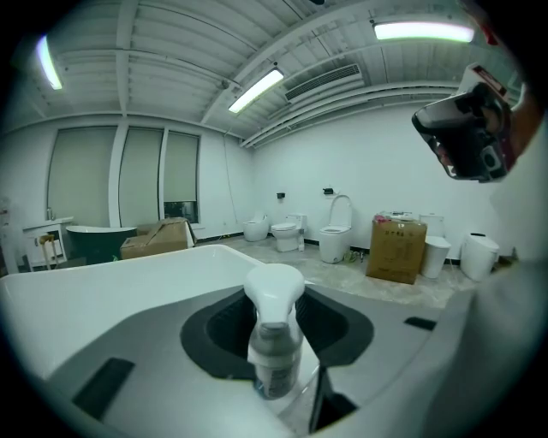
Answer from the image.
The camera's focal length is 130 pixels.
Comparing pixel (272,129) with pixel (266,212), the object at greater depth is pixel (266,212).
Pixel (216,121) lies at roughly 249 centimetres from the camera.
Between pixel (226,221) and pixel (188,201), the lens is nearest to pixel (188,201).
Going straight from pixel (216,121) to pixel (266,212) covers 265 centimetres.
The camera is separated from pixel (167,163) by 213 centimetres.
The distance separating pixel (226,221) and pixel (246,245) is roughly 96 centimetres.
The distance of pixel (188,201) from pixel (272,129) is about 248 centimetres.
Pixel (246,245) lies at roughly 266 centimetres from the camera.
